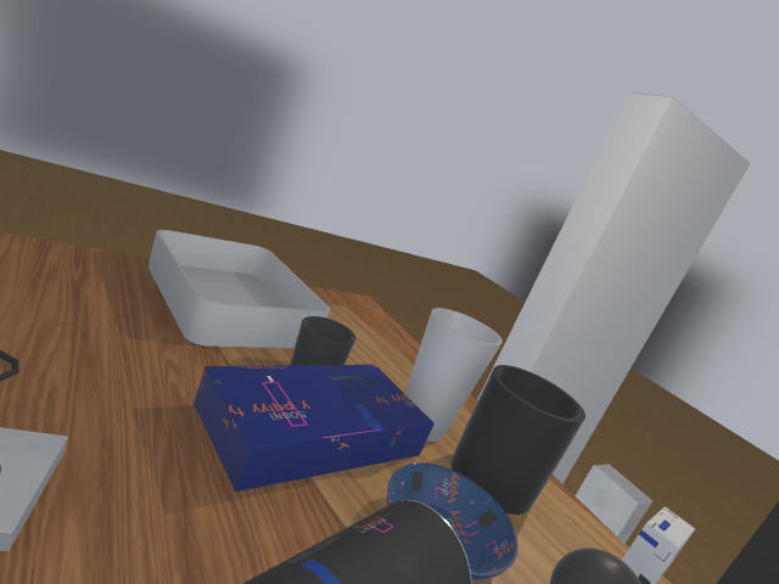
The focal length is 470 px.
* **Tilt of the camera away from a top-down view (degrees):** 74
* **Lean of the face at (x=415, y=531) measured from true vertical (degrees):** 88
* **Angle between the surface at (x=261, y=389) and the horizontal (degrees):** 0
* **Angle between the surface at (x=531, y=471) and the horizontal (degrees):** 89
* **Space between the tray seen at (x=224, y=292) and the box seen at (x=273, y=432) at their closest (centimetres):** 9
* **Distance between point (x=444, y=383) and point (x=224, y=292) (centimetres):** 31
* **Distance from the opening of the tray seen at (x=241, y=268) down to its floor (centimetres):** 4
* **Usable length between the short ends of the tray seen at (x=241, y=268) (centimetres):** 19
